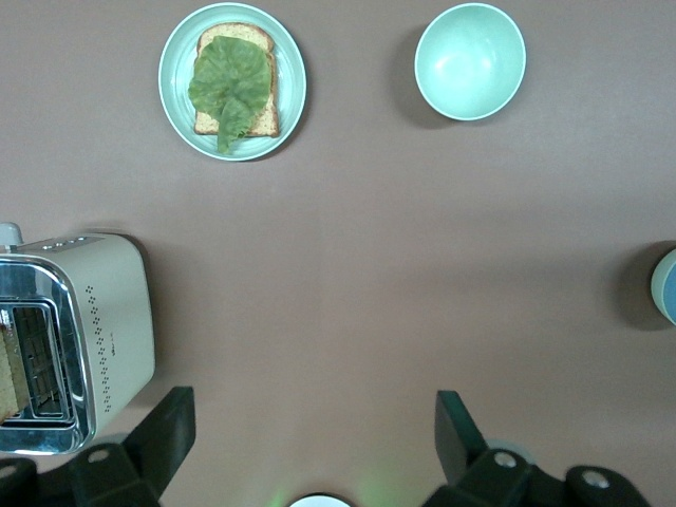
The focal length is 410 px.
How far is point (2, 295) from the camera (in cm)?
45.0
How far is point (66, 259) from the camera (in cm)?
47.5
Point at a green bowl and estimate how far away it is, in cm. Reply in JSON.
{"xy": [470, 53], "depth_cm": 53.7}
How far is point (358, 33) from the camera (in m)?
0.55
